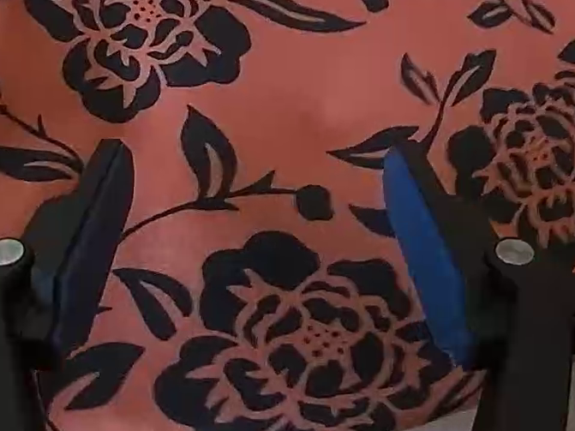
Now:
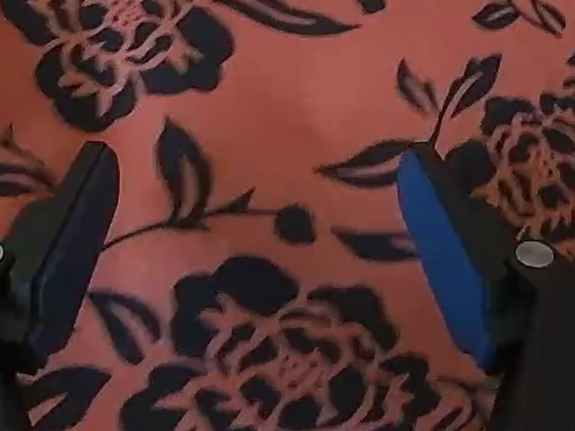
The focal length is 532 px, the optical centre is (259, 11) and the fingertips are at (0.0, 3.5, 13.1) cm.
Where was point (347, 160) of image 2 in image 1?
[358, 145]
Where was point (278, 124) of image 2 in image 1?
[293, 112]
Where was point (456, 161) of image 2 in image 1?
[457, 145]
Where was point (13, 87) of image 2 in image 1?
[41, 80]
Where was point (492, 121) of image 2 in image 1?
[490, 109]
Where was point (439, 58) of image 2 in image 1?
[439, 52]
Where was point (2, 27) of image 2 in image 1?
[28, 24]
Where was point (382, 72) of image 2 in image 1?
[387, 65]
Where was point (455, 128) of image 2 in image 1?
[456, 116]
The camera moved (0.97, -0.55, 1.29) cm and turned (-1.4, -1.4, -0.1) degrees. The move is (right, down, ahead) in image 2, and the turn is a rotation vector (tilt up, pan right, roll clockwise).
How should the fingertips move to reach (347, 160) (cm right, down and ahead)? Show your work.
In image 1: (358, 145)
Lens distortion: small
Without the rotation = (358, 145) rotated by (1.4, 1.4, 0.1) degrees = (371, 132)
Shift in y = 132 - 160 = -28 px
Pixels from centre = 132 - 11 = 121 px
Depth = (focal length * move down - pixels from centre * move ahead) / shift = (532 * (-0.55) - 121 * 1.29) / (-28) = (-292.6 - 156.09) / (-28) = -448.69 / (-28) = 16.0 cm
Right of the camera ~ 2.7 cm
Down from the camera ~ 4.7 cm
Offset = (right, down, depth) - fingertips = (2.7, 4.7, 16.0) - (0.0, 3.5, 13.1) = (2.7, 1.2, 2.9) cm
Between the fingers? no
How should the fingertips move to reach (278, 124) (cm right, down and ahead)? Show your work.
In image 1: (293, 112)
Lens distortion: small
Without the rotation = (293, 112) rotated by (1.4, 1.4, 0.1) degrees = (306, 99)
Shift in x = 306 - 278 = 28 px
Pixels from centre = 306 - 259 = 47 px
Depth = (focal length * move right - pixels from centre * move ahead) / shift = (532 * 0.97 - 47 * 1.29) / 28 = (516.04 - 60.63) / 28 = 455.41 / 28 = 16.3 cm
Right of the camera = (x - centre x) * depth / focal length = (278 - 259) * 16.3 / 532 = 0.6 cm
Down from the camera = (y - centre y) * depth / focal length = (124 - 11) * 16.3 / 532 = 3.5 cm
Offset = (right, down, depth) - fingertips = (0.6, 3.5, 16.3) - (0.0, 3.5, 13.1) = (0.6, 0.0, 3.2) cm
Between the fingers? no
